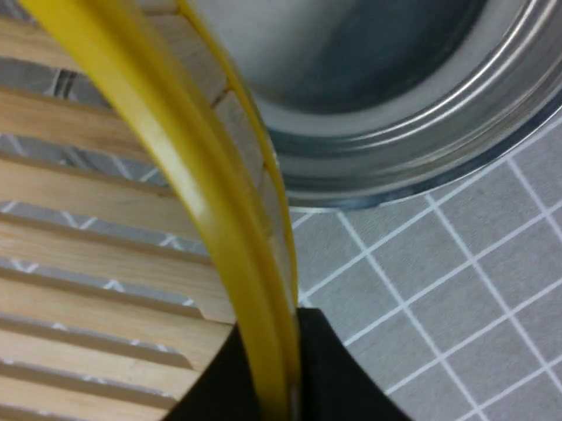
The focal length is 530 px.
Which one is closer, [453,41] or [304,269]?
[453,41]

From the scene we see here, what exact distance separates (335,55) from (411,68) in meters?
0.04

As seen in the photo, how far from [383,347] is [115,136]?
260mm

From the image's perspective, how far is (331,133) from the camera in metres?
0.31

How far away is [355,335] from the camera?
32.6cm

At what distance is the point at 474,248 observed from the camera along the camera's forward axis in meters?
0.31

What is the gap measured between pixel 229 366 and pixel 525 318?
272 millimetres

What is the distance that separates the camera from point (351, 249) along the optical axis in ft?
1.05

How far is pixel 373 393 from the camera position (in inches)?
3.19

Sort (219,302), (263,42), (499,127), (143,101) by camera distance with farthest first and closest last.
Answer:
(263,42) → (499,127) → (219,302) → (143,101)

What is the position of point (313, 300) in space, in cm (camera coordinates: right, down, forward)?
(2.0, 5.6, 32.7)

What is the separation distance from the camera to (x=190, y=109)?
2.56 inches

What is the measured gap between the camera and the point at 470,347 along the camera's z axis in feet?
1.04

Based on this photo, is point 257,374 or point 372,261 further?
point 372,261

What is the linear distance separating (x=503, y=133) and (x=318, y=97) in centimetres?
10.1

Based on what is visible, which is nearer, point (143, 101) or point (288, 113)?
point (143, 101)

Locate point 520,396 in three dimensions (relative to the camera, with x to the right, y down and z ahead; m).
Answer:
(0.142, 0.110, 0.317)

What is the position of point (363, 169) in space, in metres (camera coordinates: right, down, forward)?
(0.045, -0.023, 0.291)

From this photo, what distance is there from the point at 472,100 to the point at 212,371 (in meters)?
0.25

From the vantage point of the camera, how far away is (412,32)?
0.30 meters

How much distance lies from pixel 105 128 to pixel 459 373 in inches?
11.16

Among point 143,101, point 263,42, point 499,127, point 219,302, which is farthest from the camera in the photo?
point 263,42

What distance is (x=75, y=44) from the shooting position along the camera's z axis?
60mm
